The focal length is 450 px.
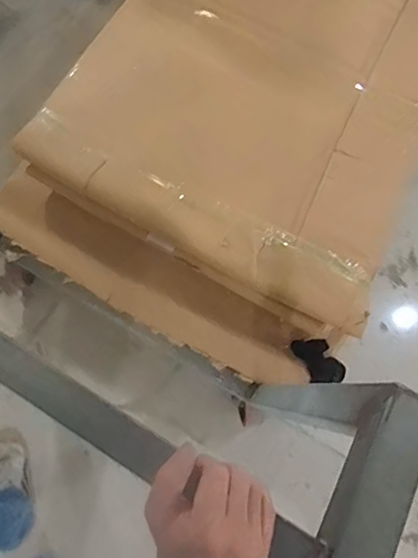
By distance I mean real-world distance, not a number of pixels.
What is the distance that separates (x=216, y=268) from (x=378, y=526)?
706 mm

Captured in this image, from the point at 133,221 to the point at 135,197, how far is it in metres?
0.06

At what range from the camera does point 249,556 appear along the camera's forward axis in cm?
41.2

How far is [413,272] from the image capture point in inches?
67.60

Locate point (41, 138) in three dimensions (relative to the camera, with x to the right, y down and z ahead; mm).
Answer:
(-431, -365, 1090)

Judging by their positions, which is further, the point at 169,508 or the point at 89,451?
the point at 89,451

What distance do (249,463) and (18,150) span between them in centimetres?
113.2

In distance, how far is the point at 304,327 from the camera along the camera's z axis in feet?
3.61

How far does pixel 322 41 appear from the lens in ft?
4.66

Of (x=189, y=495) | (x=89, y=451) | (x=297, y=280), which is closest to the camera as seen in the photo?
(x=189, y=495)

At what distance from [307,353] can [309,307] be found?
17.6 centimetres

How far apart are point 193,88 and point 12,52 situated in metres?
0.84

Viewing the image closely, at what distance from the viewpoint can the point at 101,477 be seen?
134.3 centimetres

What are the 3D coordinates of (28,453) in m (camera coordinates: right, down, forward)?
(-0.526, 0.485, 1.342)

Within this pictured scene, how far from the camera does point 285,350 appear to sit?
47.00 inches

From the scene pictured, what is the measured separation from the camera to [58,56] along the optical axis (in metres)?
1.68

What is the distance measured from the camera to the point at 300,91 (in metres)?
1.48

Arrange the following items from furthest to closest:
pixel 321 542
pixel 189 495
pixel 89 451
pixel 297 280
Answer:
pixel 89 451 > pixel 297 280 > pixel 321 542 > pixel 189 495

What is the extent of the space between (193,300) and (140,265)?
18.8cm

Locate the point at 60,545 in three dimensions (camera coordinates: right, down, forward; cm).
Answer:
(-40.1, 68.7, 127.6)

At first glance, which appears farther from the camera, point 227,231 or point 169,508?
point 227,231

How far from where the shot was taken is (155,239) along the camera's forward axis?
3.690 ft
